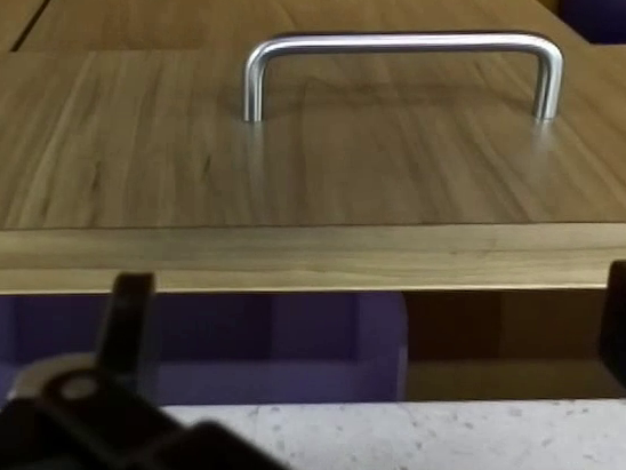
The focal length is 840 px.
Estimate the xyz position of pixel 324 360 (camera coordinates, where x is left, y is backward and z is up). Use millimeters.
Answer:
(-4, -354, -52)

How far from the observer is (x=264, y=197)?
24.9 cm

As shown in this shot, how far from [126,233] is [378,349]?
14.4 centimetres

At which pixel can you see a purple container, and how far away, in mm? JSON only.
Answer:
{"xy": [332, 342], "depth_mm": 353}

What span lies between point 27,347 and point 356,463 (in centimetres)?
16.0

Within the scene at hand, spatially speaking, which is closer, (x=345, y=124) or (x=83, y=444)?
(x=83, y=444)

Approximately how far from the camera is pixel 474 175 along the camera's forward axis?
0.265 metres

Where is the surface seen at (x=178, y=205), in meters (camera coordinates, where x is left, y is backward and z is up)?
(0.040, -0.244, 0.009)

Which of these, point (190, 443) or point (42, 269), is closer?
point (190, 443)

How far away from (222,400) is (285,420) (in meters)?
0.098

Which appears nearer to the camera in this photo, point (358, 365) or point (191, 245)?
point (191, 245)

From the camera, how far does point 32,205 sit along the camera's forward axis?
242 millimetres

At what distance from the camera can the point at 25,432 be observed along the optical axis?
11.1cm

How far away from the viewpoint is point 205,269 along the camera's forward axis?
23.7 centimetres

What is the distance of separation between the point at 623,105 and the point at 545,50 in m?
0.046

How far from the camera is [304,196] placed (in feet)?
0.824

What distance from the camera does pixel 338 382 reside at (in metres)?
0.347

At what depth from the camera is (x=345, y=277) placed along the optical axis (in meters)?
0.243
